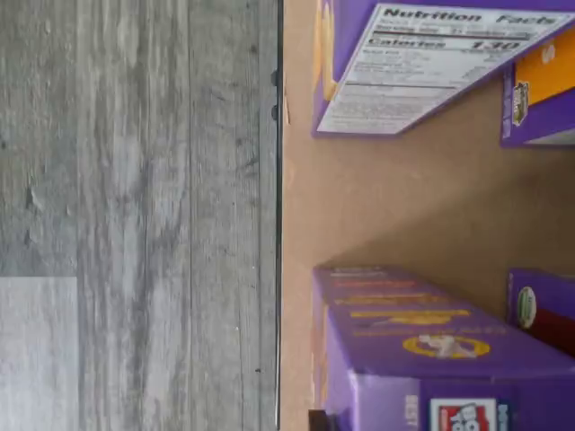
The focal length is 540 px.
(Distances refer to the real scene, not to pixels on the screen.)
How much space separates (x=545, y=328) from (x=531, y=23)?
0.192 metres

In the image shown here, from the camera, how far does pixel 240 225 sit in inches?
14.69

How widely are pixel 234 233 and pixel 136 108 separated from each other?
107 mm

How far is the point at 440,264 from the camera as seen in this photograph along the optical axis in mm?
306

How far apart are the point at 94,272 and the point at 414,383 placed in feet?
0.975

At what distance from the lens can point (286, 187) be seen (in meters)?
0.306

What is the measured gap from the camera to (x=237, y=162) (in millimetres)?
372

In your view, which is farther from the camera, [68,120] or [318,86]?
[68,120]

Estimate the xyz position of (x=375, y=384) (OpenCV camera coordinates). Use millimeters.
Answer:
(18, 36, 123)

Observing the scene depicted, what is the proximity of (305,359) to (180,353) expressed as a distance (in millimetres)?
109

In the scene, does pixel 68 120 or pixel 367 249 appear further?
pixel 68 120

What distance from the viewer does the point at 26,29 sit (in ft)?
1.195

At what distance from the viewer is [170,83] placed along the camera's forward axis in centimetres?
36.9

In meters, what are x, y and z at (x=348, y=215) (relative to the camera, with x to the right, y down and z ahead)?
(0.030, -0.005, 0.305)

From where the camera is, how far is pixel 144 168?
0.370 meters

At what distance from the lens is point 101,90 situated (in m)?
0.367

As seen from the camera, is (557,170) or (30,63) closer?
(557,170)

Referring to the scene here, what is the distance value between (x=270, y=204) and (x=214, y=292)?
0.072m

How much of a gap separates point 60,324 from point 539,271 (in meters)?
0.303

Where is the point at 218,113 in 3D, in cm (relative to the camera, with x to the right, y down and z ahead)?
(-5.2, -7.6, 37.0)

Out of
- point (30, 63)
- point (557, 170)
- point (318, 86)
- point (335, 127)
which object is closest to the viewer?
point (318, 86)

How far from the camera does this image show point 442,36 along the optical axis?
12.7 cm

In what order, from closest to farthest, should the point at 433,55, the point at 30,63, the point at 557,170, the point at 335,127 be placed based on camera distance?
1. the point at 433,55
2. the point at 335,127
3. the point at 557,170
4. the point at 30,63
